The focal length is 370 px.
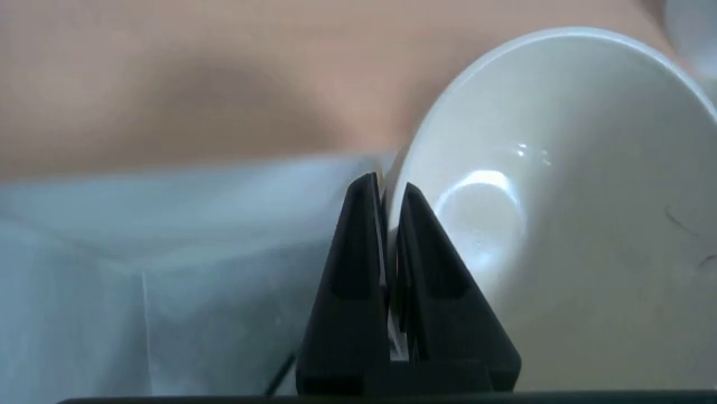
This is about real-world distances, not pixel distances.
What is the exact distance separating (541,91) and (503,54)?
0.115 ft

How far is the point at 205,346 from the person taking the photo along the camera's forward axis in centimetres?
89.5

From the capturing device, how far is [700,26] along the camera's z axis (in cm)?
43.9

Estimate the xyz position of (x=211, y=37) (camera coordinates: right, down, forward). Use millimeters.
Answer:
(-113, -131, 278)

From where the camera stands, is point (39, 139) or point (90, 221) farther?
point (90, 221)

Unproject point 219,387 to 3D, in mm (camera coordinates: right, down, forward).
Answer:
(-340, 442, 881)

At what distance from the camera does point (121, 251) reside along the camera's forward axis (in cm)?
50.7

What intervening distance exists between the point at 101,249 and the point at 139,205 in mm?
205

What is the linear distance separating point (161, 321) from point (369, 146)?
82.9cm

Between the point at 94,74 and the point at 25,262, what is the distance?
25.4cm

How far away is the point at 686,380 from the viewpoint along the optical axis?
130 mm

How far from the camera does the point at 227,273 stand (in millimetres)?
941

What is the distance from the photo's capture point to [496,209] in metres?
0.168

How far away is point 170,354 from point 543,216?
0.952 metres

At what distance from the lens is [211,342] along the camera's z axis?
0.901m

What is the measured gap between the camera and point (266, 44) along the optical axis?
0.955ft

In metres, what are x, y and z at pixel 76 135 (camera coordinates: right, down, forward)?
(-0.181, -0.046, 0.231)

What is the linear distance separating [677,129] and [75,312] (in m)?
0.611

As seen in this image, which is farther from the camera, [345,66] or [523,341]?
[345,66]

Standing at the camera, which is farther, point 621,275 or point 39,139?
point 39,139

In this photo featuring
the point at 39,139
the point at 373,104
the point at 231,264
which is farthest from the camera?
the point at 231,264

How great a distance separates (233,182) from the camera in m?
0.312

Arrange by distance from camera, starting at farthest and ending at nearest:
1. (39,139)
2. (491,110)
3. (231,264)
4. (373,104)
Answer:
1. (231,264)
2. (373,104)
3. (39,139)
4. (491,110)
